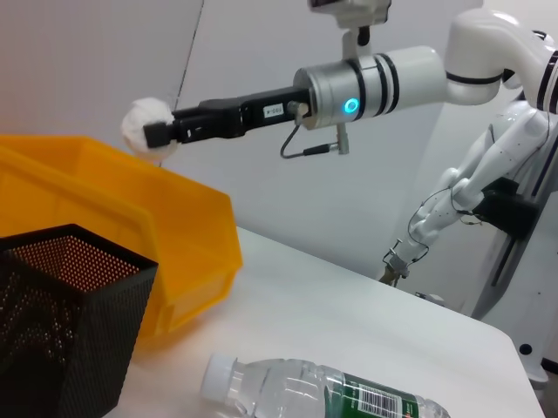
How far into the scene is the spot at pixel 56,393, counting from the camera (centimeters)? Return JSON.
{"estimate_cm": 29.5}
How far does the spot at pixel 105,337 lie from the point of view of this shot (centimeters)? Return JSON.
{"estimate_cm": 31.3}
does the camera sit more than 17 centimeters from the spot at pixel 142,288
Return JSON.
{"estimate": true}
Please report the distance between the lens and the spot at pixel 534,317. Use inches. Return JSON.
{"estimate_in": 79.2}
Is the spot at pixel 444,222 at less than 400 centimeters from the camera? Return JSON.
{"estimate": true}
